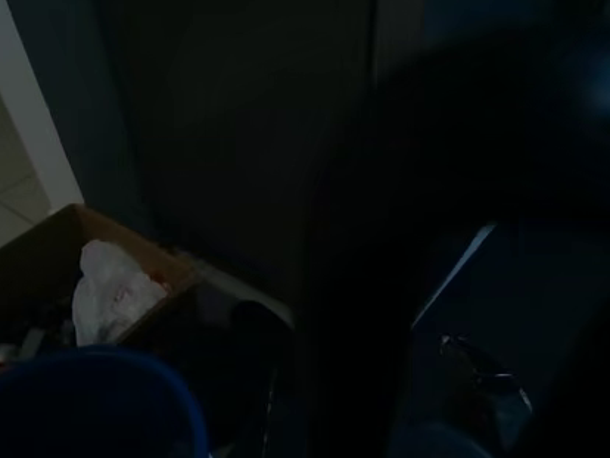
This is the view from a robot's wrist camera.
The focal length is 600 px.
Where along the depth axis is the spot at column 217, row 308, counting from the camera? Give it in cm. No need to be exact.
103 centimeters.
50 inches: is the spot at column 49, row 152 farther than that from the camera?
No.
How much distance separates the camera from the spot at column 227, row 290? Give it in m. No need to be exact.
1.06 meters.
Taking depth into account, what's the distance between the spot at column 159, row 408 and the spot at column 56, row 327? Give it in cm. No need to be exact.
37 centimeters.
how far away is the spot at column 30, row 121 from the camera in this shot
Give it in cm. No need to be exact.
94 centimeters.
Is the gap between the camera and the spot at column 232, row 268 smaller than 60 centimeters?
No.
